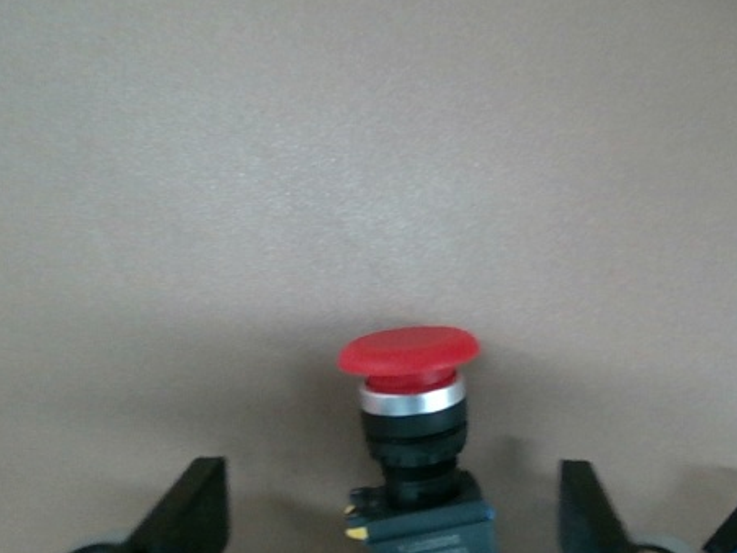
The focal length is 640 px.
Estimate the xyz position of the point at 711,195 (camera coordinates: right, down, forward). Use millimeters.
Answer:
(110, -26, 192)

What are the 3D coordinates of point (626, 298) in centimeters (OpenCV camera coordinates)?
(8.1, 0.7, 19.2)

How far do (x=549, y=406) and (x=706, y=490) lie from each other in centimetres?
5.7

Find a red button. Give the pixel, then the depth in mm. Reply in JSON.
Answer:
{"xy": [414, 468], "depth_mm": 158}

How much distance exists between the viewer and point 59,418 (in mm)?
194

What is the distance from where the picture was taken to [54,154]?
0.637 feet

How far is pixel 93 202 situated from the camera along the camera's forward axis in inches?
7.64

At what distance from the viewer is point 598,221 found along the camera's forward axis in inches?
7.58

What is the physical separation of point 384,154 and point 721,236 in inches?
4.37

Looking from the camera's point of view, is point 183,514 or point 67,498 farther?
point 67,498

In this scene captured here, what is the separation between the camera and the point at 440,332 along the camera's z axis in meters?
0.178

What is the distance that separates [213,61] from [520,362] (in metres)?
0.131

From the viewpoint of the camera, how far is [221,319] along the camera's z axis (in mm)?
193

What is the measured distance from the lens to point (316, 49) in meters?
0.194

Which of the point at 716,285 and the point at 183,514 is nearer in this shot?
the point at 183,514

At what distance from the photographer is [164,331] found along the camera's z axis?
194 mm

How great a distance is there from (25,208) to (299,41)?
3.72 inches

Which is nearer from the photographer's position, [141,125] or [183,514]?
[183,514]
